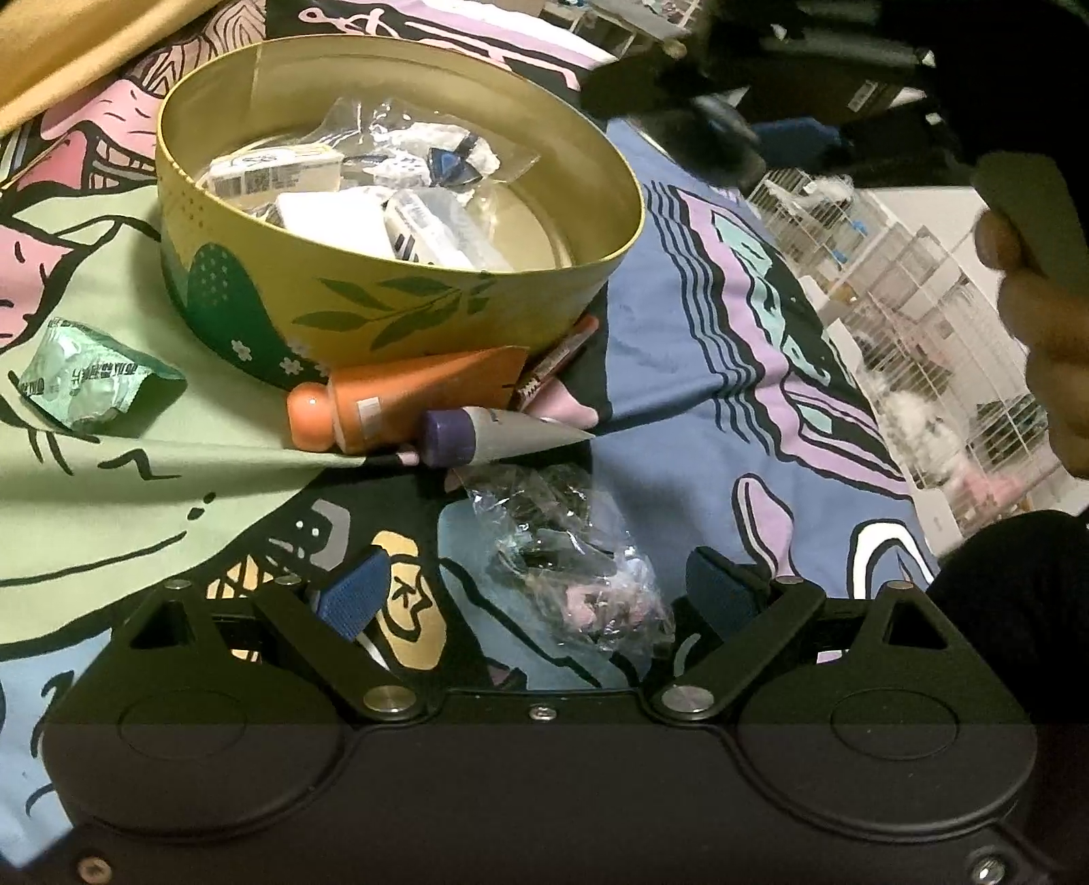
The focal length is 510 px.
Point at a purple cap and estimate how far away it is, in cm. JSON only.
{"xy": [448, 438], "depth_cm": 19.0}
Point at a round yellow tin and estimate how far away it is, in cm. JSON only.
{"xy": [409, 300], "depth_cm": 16.9}
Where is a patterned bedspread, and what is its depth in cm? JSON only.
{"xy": [715, 327], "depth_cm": 36.1}
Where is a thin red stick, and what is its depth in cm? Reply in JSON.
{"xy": [562, 355], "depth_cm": 25.3}
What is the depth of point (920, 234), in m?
1.20
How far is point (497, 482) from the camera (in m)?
0.20
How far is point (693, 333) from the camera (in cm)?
34.1
